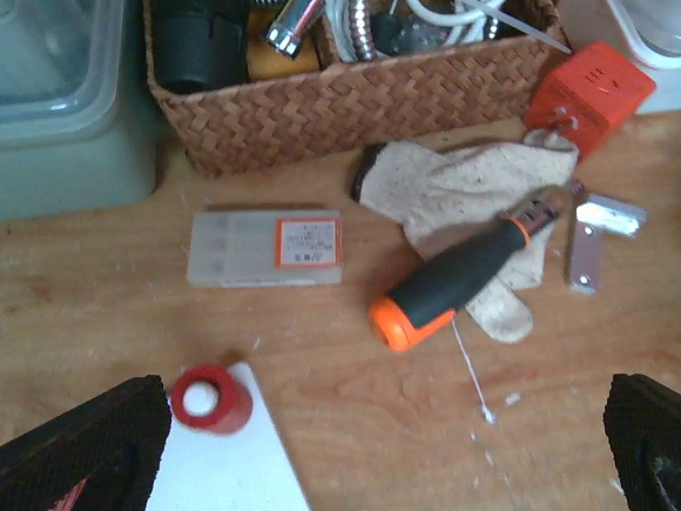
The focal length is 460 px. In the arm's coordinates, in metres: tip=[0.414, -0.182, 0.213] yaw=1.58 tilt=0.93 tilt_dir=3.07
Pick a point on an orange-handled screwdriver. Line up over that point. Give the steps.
Orange-handled screwdriver: pixel (423, 304)
Spot straight below the gripper: (357, 446)
Gap right in the image ≈ 0.036 m
Gap up in the image ≈ 0.073 m
Image right, in the arm's axes = (cos(yaw), sin(yaw)) = (cos(1.58), sin(1.58)) = (-0.009, 1.000)
Image up, in the arm's axes = (-sin(yaw), cos(yaw)) = (-1.000, -0.009)
Move = gap right · image right + gap up · image up = 0.036 · (-0.009, 1.000) + 0.073 · (-1.000, -0.009) = (-0.073, 0.035) m
New position = tip + move = (0.414, -0.182) + (-0.073, 0.035) = (0.341, -0.147) m
Length of the move = √((-0.073)² + 0.035²) = 0.081 m
Already lined up (within 0.02 m)? 0.081 ≥ 0.02, so no
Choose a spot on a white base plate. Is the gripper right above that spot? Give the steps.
White base plate: pixel (240, 472)
Spot straight below the gripper: (357, 446)
Gap right in the image ≈ -0.063 m
Gap up in the image ≈ -0.014 m
Image right, in the arm's axes = (cos(yaw), sin(yaw)) = (cos(1.58), sin(1.58)) = (-0.009, 1.000)
Image up, in the arm's axes = (-sin(yaw), cos(yaw)) = (-1.000, -0.009)
Move = gap right · image right + gap up · image up = -0.063 · (-0.009, 1.000) + (-0.014) · (-1.000, -0.009) = (0.015, -0.063) m
New position = tip + move = (0.414, -0.182) + (0.015, -0.063) = (0.429, -0.245) m
Length of the move = √(0.015² + (-0.063)²) = 0.065 m
Lined up (within 0.02 m)? 0.065 ≥ 0.02, so no
